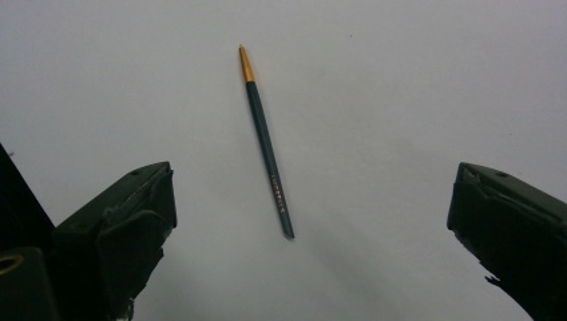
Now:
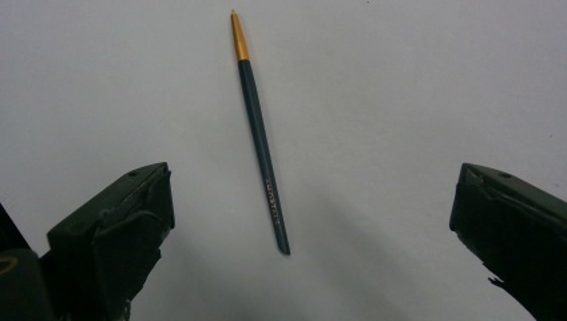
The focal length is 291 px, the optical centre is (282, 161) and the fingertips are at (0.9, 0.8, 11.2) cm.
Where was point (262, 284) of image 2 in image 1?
[269, 264]
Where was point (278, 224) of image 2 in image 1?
[283, 212]
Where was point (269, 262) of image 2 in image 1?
[275, 245]
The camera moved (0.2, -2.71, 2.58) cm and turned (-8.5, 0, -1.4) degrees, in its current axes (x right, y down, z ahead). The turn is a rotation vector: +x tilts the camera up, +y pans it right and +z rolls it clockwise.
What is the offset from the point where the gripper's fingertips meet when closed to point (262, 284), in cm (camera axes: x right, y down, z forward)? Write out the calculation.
Match in image 1: (269, 264)
Lens distortion: small
With the camera's turn undone = (269, 264) rotated by (8.5, 0, 1.4) degrees = (268, 217)
Parallax in y = 217 - 284 = -67 px
Pixels from centre = 217 - 161 = 56 px
Depth = (focal length * move down - pixels from centre * move ahead) / parallax = (291 * (-2.71) - 56 * 2.58) / (-67) = (-788.61 - 144.48) / (-67) = -933.09 / (-67) = 13.9 cm
Right of the camera = (x - centre x) * depth / focal length = (262 - 282) * 13.9 / 291 = -1.0 cm
Down from the camera = (y - centre y) * depth / focal length = (284 - 161) * 13.9 / 291 = 5.9 cm
From the fingertips = (right, down, depth) - fingertips = (-1.0, 5.9, 13.9) - (0.9, 0.8, 11.2) = (-1.9, 5.1, 2.7) cm
Would closing now pinch that exact spot? no
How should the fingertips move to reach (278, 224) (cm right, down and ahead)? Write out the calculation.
Match in image 1: (283, 212)
Lens distortion: small
With the camera's turn undone = (283, 212) rotated by (8.5, 0, 1.4) degrees = (282, 168)
Parallax in y = 168 - 224 = -56 px
Pixels from centre = 168 - 161 = 7 px
Depth = (focal length * move down - pixels from centre * move ahead) / parallax = (291 * (-2.71) - 7 * 2.58) / (-56) = (-788.61 - 18.06) / (-56) = -806.67 / (-56) = 14.4 cm
Right of the camera = (x - centre x) * depth / focal length = (278 - 282) * 14.4 / 291 = -0.2 cm
Down from the camera = (y - centre y) * depth / focal length = (224 - 161) * 14.4 / 291 = 3.1 cm
From the fingertips = (right, down, depth) - fingertips = (-0.2, 3.1, 14.4) - (0.9, 0.8, 11.2) = (-1.1, 2.3, 3.2) cm
Would closing now pinch that exact spot? no
